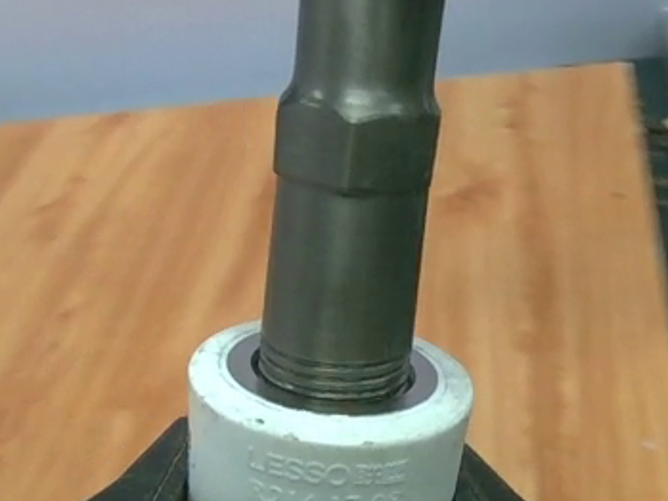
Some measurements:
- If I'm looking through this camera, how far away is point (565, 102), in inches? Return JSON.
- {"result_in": 24.5}
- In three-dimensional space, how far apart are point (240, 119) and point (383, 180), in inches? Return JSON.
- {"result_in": 24.4}
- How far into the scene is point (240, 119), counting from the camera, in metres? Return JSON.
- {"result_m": 0.697}
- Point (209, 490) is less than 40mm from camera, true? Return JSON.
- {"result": false}
